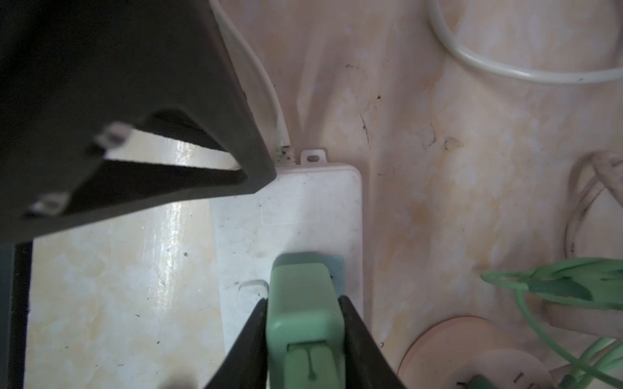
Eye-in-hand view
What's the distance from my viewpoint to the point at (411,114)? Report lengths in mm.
142 millimetres.
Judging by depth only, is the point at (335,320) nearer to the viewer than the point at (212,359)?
Yes.
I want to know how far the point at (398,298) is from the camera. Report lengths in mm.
158 millimetres.
